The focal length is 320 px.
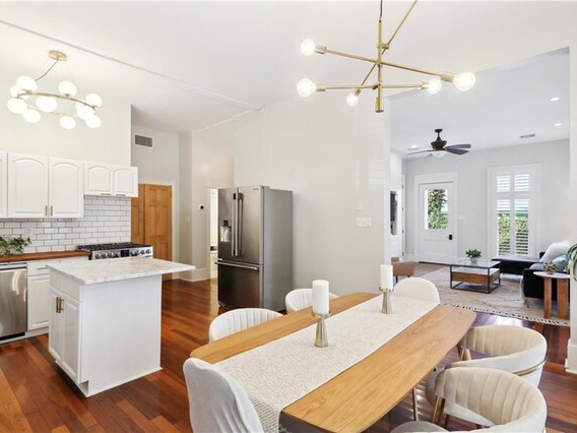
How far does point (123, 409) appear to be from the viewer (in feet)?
7.27

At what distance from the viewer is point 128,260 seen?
315 cm

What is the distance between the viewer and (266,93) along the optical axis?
4486 millimetres

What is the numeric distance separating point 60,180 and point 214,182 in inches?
123

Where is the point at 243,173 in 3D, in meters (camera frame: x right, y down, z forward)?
(-0.77, -0.74, 5.42)

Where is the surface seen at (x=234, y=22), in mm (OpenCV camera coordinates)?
(-487, -1741, 2868)

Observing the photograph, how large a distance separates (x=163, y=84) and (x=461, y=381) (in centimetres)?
444

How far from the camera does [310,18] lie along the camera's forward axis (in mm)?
2789

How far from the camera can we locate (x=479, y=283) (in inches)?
212

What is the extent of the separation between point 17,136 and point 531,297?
7.13 m

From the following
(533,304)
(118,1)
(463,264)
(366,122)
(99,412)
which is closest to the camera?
(99,412)

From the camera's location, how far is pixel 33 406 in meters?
2.25

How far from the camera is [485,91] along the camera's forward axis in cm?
443

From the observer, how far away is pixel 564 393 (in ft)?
7.78

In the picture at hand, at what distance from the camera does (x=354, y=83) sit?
160 inches

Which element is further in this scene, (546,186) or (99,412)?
(546,186)

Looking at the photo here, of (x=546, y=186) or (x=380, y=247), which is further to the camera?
(x=546, y=186)

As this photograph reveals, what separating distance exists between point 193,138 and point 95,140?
212 cm

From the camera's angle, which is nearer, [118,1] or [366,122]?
[118,1]

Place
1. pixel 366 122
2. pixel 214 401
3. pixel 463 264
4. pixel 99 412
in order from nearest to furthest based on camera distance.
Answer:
1. pixel 214 401
2. pixel 99 412
3. pixel 366 122
4. pixel 463 264

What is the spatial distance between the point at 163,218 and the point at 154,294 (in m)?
4.14

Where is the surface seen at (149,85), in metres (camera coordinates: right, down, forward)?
(-1.82, -1.72, 4.20)

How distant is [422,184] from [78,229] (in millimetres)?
8129
